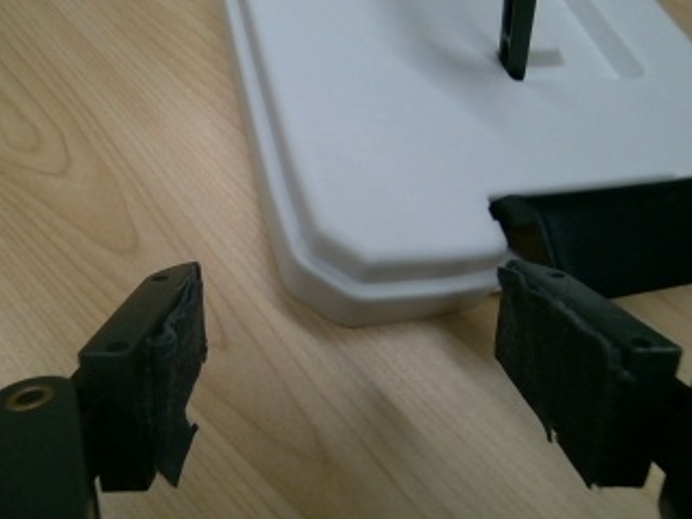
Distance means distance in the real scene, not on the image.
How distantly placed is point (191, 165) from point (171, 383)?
101 millimetres

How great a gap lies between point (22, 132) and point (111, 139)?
0.028 m

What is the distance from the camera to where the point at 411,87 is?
0.152 metres

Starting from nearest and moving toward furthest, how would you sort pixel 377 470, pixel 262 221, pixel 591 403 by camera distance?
pixel 591 403
pixel 377 470
pixel 262 221

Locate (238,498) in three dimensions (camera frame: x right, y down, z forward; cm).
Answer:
(-2.7, 5.9, 11.4)

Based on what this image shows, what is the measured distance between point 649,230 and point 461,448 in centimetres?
7.7

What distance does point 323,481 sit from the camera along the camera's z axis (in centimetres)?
12.1

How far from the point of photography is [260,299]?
140mm

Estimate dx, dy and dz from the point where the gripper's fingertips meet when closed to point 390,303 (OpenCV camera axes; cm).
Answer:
(1.2, 0.6, 2.0)

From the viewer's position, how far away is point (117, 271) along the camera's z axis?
0.436ft

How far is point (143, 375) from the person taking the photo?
0.065 m

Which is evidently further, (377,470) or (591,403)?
(377,470)

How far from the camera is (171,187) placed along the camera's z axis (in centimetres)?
15.0

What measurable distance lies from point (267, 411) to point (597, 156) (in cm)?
12.7

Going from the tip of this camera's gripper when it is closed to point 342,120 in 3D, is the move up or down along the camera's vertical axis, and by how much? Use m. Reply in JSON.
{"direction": "up", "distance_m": 0.048}

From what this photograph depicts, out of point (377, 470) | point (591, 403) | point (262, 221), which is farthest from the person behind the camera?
point (262, 221)

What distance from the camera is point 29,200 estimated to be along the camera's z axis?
0.136 metres

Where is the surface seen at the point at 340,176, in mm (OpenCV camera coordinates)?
(-2, -23, 129)

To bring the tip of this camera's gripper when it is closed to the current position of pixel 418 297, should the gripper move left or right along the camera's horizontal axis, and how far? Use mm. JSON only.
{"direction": "right", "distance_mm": 20}

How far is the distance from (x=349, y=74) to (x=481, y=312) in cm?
8.7

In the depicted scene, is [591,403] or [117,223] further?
[117,223]

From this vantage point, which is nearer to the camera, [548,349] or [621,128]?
[548,349]

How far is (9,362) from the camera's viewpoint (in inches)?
4.53

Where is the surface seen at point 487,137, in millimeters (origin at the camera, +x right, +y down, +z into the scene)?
(43, -38, 148)

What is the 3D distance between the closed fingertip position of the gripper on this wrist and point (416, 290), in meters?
0.026

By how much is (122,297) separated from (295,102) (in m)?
0.076

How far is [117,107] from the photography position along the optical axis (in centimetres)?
15.9
